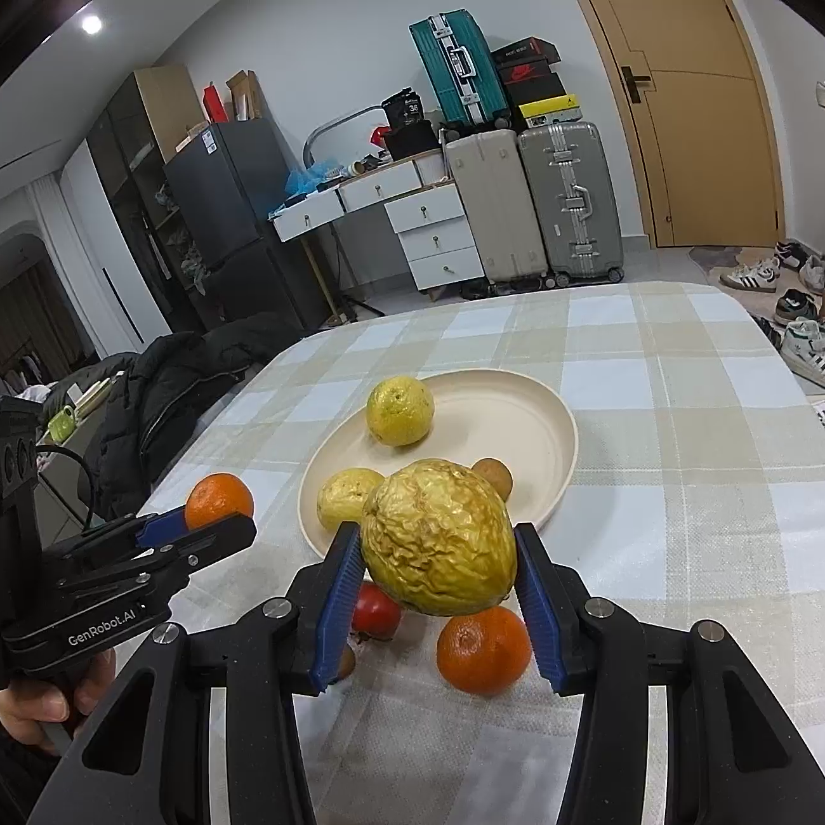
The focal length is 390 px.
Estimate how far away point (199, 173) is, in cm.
158.1
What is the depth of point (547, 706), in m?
0.15
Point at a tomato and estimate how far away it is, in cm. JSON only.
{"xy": [377, 614], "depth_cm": 19.1}
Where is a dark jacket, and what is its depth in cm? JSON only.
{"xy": [183, 370], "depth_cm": 77.3}
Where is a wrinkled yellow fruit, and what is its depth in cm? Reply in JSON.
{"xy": [437, 534], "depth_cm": 9.7}
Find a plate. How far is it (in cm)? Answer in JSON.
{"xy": [490, 414], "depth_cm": 32.3}
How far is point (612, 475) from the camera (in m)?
0.24
